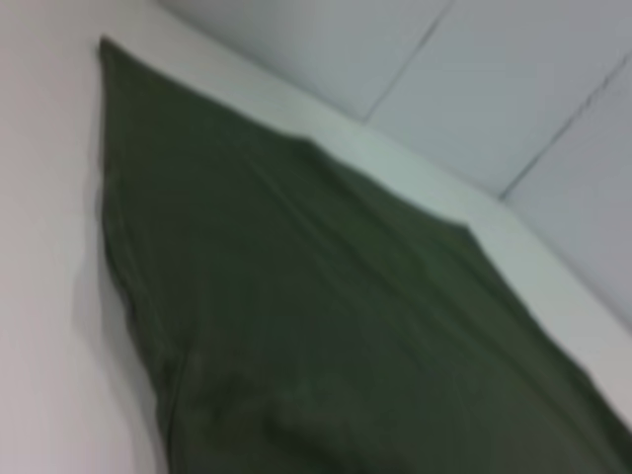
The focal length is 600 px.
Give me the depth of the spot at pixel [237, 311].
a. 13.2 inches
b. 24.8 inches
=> a
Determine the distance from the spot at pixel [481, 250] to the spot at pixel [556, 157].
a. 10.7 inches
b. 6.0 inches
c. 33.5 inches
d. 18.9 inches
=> d
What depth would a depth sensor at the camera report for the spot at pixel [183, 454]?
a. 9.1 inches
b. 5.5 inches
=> a
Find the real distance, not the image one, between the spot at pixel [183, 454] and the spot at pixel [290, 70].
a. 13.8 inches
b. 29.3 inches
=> b
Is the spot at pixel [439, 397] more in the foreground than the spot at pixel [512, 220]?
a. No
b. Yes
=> b
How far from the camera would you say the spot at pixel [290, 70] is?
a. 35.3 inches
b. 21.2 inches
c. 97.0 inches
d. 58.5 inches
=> a
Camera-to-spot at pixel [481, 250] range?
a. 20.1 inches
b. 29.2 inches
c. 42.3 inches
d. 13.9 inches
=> b
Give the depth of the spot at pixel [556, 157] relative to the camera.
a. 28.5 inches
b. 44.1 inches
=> b
